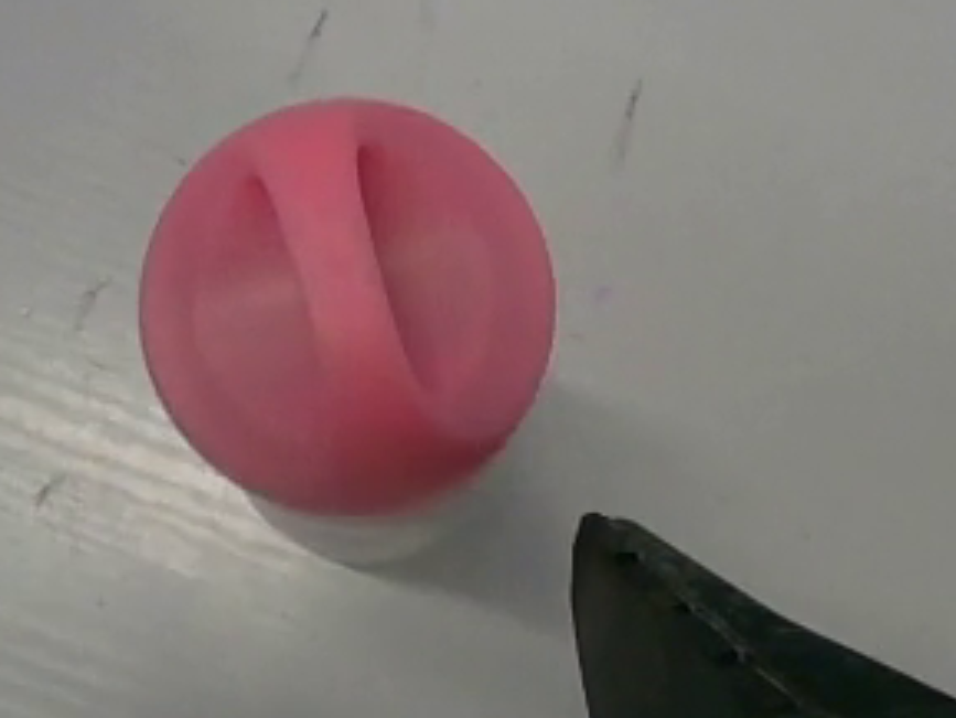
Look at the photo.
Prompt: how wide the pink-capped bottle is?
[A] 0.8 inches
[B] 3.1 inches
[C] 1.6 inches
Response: [C]

